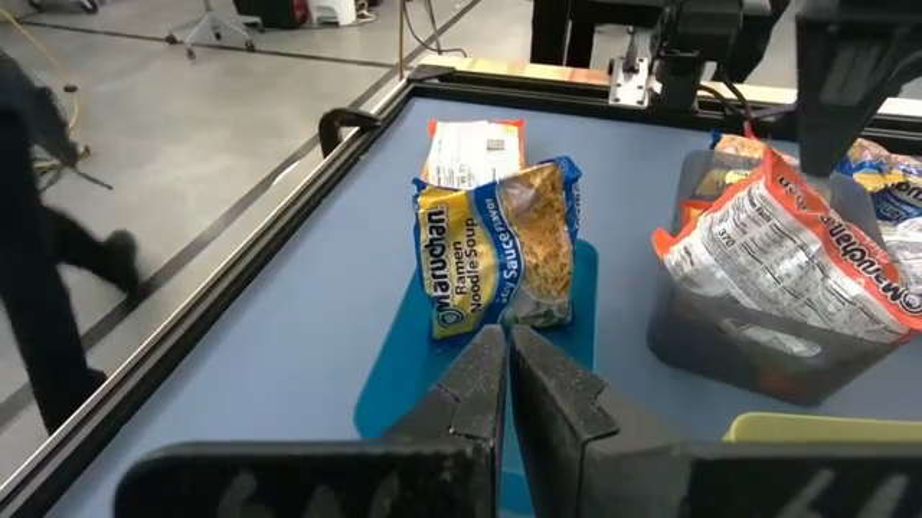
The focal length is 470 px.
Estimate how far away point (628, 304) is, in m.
0.392
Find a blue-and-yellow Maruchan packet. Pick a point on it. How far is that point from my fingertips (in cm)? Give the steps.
Where the fingertips would meet: pixel (508, 344), depth ~ 11.0 cm
Blue-and-yellow Maruchan packet: pixel (497, 229), depth ~ 31.7 cm
Forward = object depth - fingertip depth = 31.7 - 11.0 = 20.7 cm
Right of the fingertips ~ 1.2 cm
Down from the fingertips ~ -4.2 cm
Total distance = sqrt(forward**2 + right**2 + down**2) = sqrt(20.7**2 + 1.2**2 + (-4.2)**2) = 21.2 cm
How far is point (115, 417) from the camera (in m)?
0.308
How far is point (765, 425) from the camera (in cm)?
24.2
